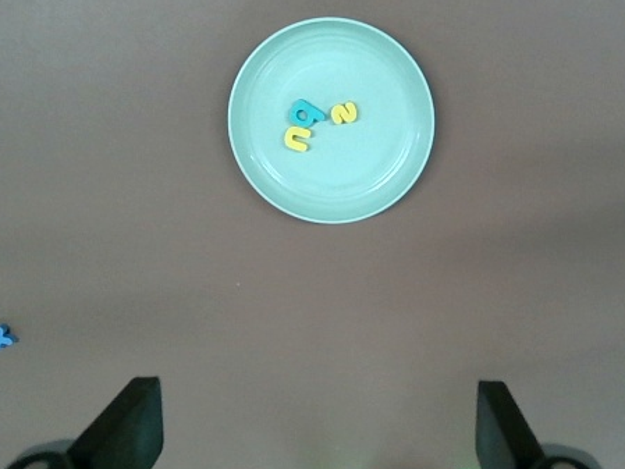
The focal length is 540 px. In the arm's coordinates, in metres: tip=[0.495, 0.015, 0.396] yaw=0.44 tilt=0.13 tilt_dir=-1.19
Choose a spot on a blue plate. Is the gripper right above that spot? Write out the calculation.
Blue plate: pixel (364, 163)
Where the gripper would land: (348, 161)
Error right in the picture ~ 0.016 m
Error up in the picture ~ -0.002 m
Picture right, in the arm's axes = (cos(yaw), sin(yaw)) = (cos(0.44), sin(0.44)) = (0.905, 0.426)
Picture up, in the arm's axes = (-sin(yaw), cos(yaw)) = (-0.426, 0.905)
Move = error right * picture right + error up * picture up = 0.016 * (0.905, 0.426) + (-0.002) * (-0.426, 0.905) = (0.015, 0.005) m
Target = tip + move = (0.495, 0.015) + (0.015, 0.005) = (0.510, 0.020) m
Distance to move = sqrt(0.015**2 + 0.005**2) = 0.016 m
Lined up (within 0.02 m)? 0.016 < 0.02, so yes
